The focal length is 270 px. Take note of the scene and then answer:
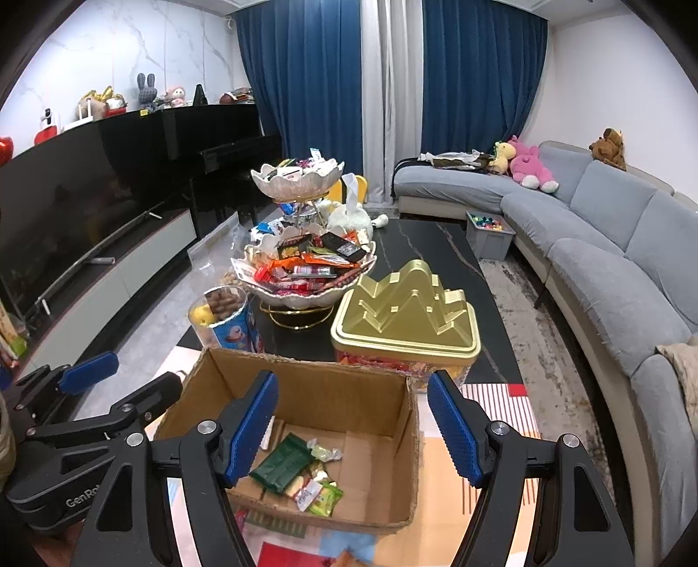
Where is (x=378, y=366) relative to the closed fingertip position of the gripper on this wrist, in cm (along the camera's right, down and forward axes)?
(3.3, 5.4, 23.3)

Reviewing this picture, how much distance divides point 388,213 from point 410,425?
2.143 metres

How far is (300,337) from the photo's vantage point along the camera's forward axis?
1.639ft

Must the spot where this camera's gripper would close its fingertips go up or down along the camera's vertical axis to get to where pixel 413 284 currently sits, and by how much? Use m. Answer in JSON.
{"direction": "up", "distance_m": 0.056}

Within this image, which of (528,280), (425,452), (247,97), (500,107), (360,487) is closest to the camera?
(360,487)

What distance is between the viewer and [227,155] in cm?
146.4

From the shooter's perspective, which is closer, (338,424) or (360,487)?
(360,487)

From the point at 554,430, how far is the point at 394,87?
2635 millimetres

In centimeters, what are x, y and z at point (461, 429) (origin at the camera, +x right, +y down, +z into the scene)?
(3.9, 4.7, 8.4)

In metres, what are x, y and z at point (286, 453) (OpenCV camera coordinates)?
(-0.085, 0.196, 0.297)

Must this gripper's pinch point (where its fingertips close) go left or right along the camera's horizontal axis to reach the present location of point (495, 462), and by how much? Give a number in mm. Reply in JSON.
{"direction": "right", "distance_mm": 45}

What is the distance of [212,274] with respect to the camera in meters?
0.489

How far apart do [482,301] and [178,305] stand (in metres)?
1.433

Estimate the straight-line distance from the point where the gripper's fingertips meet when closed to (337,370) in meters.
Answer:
0.135

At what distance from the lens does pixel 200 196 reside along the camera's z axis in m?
1.508

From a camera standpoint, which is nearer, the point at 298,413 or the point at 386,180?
the point at 298,413

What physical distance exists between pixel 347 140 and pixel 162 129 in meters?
1.583

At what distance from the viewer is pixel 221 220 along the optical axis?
193.7 centimetres

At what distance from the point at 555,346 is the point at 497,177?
138.0 cm

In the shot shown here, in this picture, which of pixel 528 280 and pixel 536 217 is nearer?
pixel 536 217

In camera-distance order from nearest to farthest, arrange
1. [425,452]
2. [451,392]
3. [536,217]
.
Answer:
[451,392], [425,452], [536,217]

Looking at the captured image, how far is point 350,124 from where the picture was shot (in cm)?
204.7

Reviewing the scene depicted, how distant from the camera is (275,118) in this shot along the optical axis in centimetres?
208.0

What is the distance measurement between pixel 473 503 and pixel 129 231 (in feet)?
6.321

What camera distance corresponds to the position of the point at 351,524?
0.139m

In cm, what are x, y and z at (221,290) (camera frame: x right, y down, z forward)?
(-20.9, -1.6, 39.4)

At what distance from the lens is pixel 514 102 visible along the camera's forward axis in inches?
64.79
